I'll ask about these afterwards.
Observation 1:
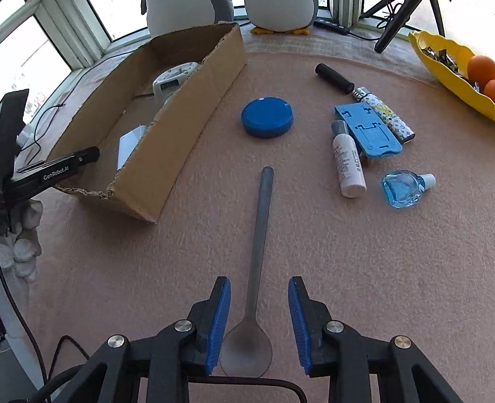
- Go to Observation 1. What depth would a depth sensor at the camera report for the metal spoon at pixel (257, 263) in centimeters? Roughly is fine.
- 16 cm or so.
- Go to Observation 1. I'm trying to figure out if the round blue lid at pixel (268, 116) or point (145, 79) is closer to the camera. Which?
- the round blue lid at pixel (268, 116)
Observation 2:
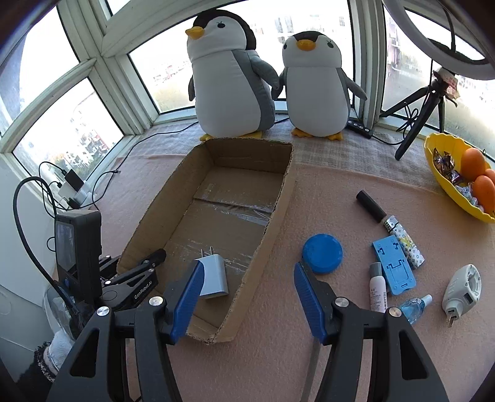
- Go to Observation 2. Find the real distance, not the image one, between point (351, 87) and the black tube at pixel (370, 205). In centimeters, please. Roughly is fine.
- It's about 21 cm.
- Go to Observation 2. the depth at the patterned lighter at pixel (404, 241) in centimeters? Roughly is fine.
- Somewhere near 19 cm.
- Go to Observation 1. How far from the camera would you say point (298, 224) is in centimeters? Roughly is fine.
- Somewhere near 17 cm.
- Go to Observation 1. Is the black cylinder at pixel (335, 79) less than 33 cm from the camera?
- Yes
